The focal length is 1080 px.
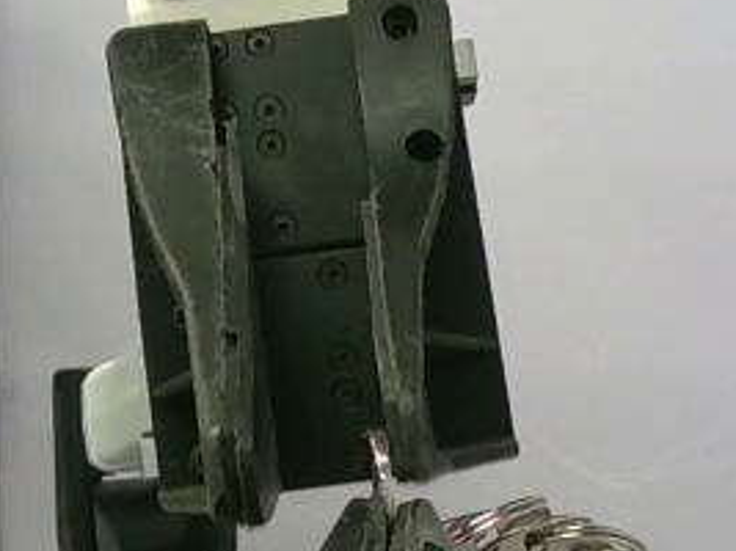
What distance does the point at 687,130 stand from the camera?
0.741 metres

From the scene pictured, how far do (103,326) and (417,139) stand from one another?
0.595 metres

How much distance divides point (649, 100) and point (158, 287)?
1.899 ft

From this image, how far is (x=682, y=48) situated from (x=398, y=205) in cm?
59.3

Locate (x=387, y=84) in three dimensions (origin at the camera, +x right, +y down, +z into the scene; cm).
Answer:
(0.4, -3.8, 22.3)

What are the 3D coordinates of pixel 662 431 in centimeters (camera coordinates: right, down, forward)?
(20.7, 11.0, 74.5)

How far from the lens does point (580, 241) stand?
0.749 metres

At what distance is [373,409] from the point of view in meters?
0.230

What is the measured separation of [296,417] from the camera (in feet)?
0.757

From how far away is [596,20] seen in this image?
0.746 metres

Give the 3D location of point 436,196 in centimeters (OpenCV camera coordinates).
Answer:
(1.3, -1.4, 20.6)

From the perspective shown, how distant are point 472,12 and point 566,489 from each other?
1.104ft

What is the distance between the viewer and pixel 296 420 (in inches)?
9.08

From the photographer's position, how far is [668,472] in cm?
74.5

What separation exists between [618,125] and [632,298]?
119 millimetres

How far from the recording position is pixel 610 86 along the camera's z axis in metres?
0.745

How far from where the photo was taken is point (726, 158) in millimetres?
738
